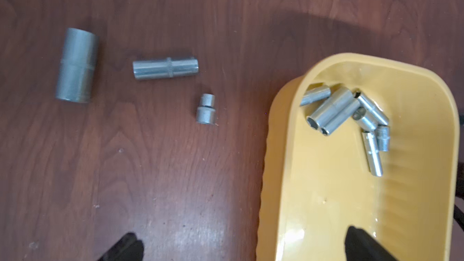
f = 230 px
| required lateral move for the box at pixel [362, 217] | Right |
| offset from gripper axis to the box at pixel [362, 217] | 12.4 centimetres right, then 12.6 centimetres down |
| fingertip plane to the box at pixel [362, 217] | 10.9 centimetres |
